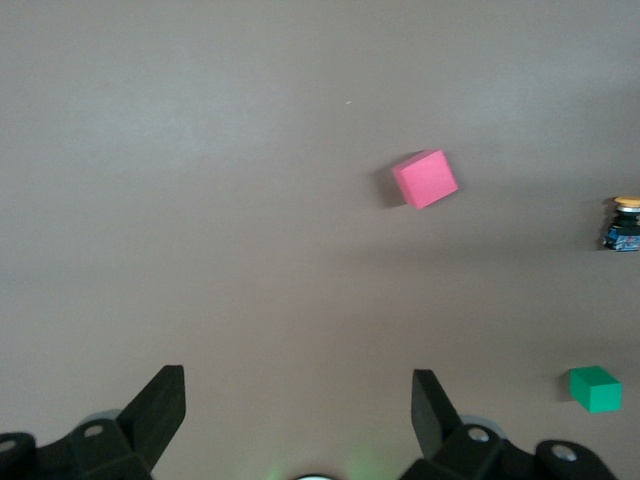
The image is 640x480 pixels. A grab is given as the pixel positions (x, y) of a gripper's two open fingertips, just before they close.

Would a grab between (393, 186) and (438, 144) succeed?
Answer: Yes

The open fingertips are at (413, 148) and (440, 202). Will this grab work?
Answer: Yes

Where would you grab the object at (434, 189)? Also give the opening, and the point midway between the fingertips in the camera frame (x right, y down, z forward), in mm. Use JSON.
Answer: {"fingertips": [[414, 148], [435, 205]], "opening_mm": 86, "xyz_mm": [143, -94, 544]}

